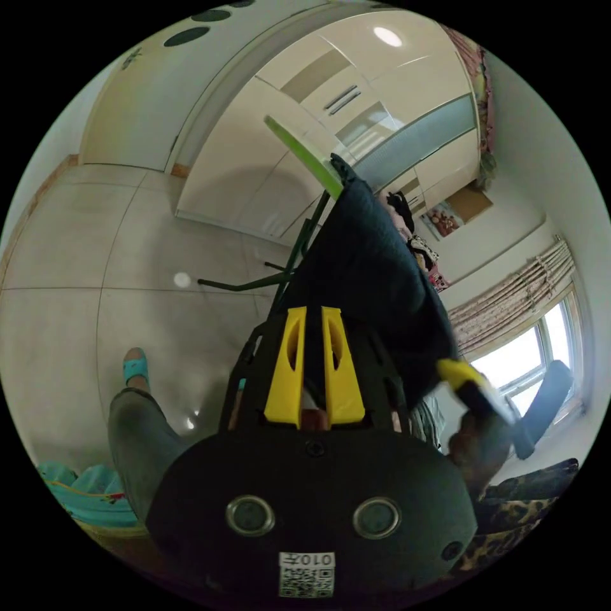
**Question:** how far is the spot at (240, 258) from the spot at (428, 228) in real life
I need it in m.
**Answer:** Around 2.536 m.

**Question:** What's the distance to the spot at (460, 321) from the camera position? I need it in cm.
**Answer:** Around 172.9 cm.

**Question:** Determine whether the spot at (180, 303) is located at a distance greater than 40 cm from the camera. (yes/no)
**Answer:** Yes.

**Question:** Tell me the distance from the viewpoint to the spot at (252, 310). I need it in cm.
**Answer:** Around 107.3 cm.

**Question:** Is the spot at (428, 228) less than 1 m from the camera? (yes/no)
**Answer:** No.

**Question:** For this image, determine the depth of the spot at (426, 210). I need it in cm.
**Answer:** Around 187.3 cm.

